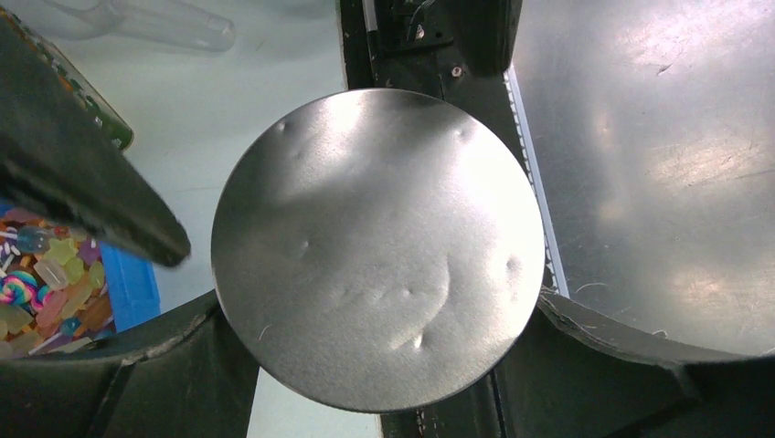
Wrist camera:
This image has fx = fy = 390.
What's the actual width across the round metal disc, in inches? Approx. 3.1 inches
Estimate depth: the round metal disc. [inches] Approx. 3.7 inches
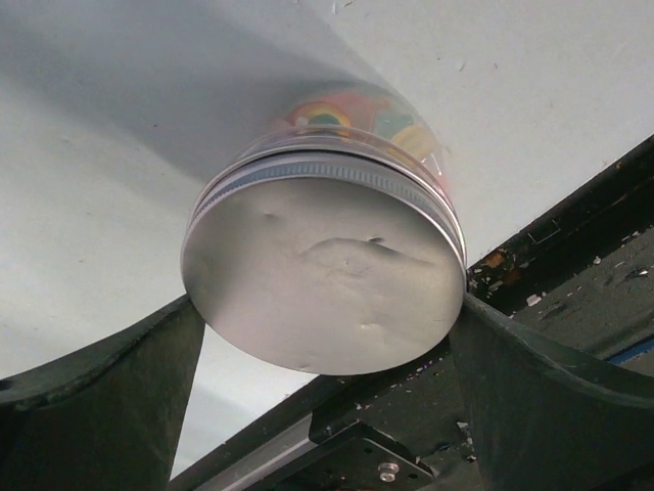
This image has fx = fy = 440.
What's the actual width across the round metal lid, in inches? Approx. 3.1 inches
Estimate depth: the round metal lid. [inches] Approx. 4.7 inches
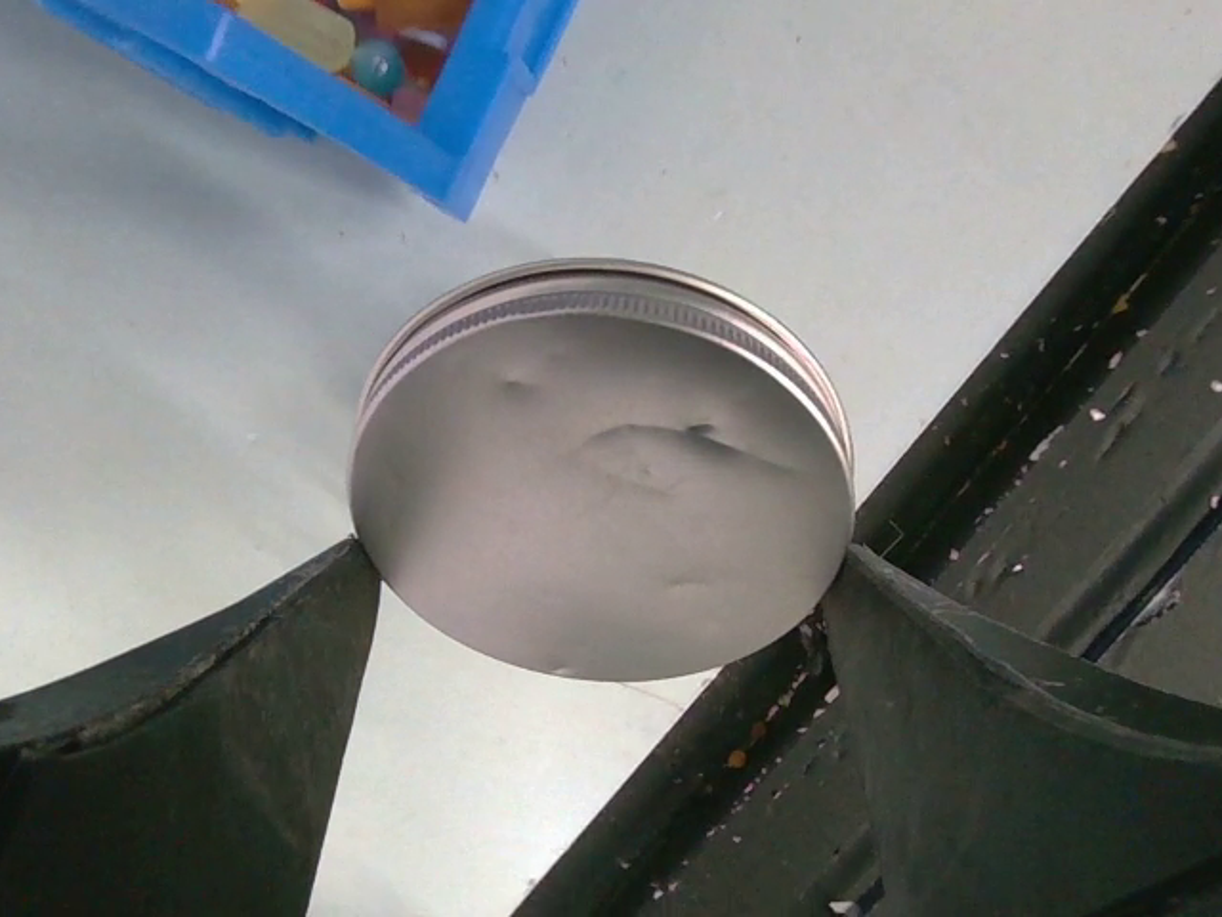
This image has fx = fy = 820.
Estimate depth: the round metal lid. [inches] Approx. 4.9 inches
